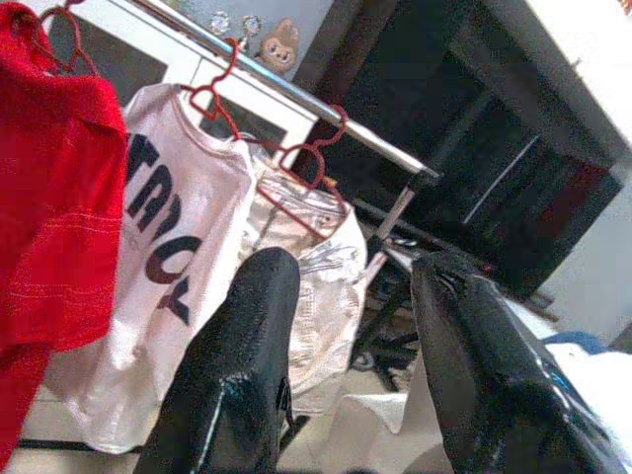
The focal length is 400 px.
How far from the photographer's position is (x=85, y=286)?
45.7 centimetres

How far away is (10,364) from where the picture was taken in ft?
1.753

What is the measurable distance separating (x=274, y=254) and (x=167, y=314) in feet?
1.570

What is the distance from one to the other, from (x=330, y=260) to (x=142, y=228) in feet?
0.910

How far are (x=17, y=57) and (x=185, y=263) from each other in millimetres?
296

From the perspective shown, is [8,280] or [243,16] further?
[243,16]

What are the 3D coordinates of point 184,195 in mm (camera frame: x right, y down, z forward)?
(-183, -56, 542)

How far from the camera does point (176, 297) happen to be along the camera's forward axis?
0.517 meters

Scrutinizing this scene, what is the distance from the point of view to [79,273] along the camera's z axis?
0.451 meters

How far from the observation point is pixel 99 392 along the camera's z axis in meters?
0.592

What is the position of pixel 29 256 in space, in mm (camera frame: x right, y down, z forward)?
(-330, 22, 453)

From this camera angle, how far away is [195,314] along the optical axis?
49.2cm

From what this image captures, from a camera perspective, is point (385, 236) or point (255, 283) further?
point (385, 236)

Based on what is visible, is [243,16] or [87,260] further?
[243,16]

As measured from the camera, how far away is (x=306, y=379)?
0.691m

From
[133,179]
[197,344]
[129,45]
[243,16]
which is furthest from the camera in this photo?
[243,16]

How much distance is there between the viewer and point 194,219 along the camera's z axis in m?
0.526

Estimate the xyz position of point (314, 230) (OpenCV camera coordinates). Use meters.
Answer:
(-0.008, -0.009, 0.644)

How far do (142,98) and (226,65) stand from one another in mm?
396

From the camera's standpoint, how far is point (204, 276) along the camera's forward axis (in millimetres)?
494

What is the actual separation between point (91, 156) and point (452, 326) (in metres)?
0.474

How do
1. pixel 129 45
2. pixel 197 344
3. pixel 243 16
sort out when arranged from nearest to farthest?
pixel 197 344
pixel 129 45
pixel 243 16

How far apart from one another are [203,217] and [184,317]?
5.06 inches
